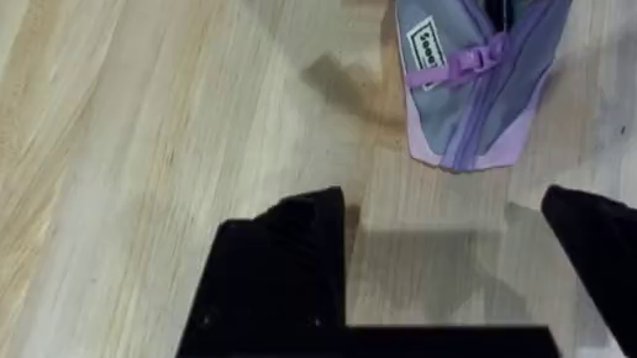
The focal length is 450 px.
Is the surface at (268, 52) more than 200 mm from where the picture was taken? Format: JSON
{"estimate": true}

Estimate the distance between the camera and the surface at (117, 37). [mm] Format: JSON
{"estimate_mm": 371}

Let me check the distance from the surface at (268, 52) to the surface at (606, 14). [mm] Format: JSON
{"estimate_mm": 238}

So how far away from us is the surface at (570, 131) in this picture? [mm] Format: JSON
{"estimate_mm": 282}

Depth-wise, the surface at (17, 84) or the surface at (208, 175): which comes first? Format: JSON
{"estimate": "surface at (208, 175)"}

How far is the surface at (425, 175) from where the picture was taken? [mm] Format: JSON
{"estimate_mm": 297}

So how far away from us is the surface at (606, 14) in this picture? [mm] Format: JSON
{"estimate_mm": 291}

